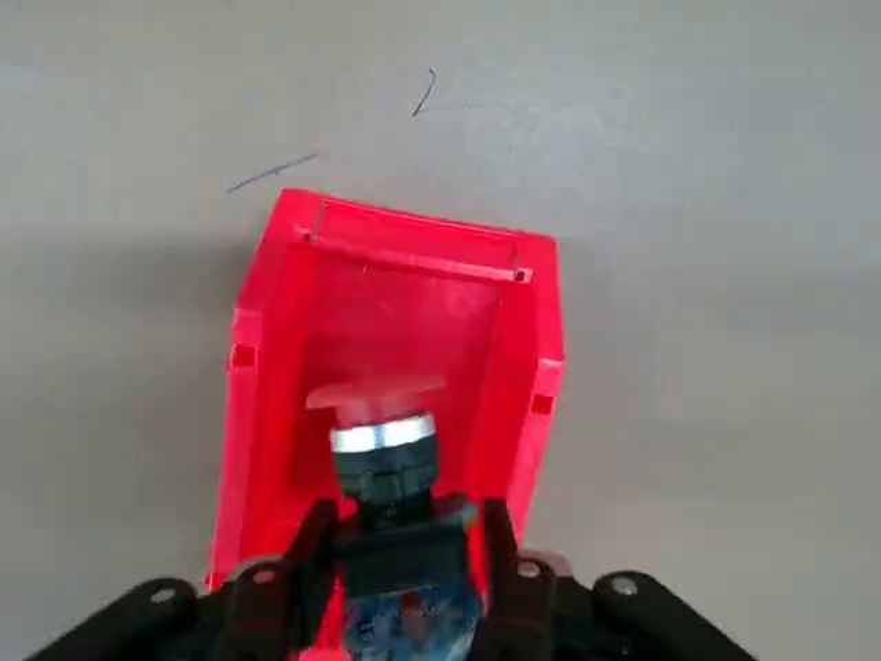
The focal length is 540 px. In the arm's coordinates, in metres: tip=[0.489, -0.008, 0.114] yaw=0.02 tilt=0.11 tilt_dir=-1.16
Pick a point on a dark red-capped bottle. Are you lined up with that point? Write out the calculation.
Dark red-capped bottle: at (386, 439)
Going straight down, the gripper lands at: (413, 519)
Error right in the image ≈ -0.005 m
Error up in the image ≈ 0.030 m
Image right, in the arm's axes = (cos(yaw), sin(yaw)) = (cos(0.02), sin(0.02)) = (1.000, 0.020)
Image up, in the arm's axes = (-sin(yaw), cos(yaw)) = (-0.020, 1.000)
Move = error right * image right + error up * image up = -0.005 * (1.000, 0.020) + 0.030 * (-0.020, 1.000) = (-0.006, 0.030) m
New position = tip + move = (0.489, -0.008) + (-0.006, 0.030) = (0.483, 0.022) m
Distance to move = sqrt((-0.006)^2 + 0.030^2) = 0.031 m
Lined up (within 0.02 m)? 0.031 >= 0.02, so no
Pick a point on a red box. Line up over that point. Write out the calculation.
Red box: at (255, 400)
Going straight down, the gripper lands at: (413, 519)
Error right in the image ≈ -0.056 m
Error up in the image ≈ 0.024 m
Image right, in the arm's axes = (cos(yaw), sin(yaw)) = (cos(0.02), sin(0.02)) = (1.000, 0.020)
Image up, in the arm's axes = (-sin(yaw), cos(yaw)) = (-0.020, 1.000)
Move = error right * image right + error up * image up = -0.056 * (1.000, 0.020) + 0.024 * (-0.020, 1.000) = (-0.056, 0.023) m
New position = tip + move = (0.489, -0.008) + (-0.056, 0.023) = (0.433, 0.015) m
Distance to move = sqrt((-0.056)^2 + 0.023^2) = 0.061 m
Lined up already (within 0.02 m)? 0.061 >= 0.02, so no
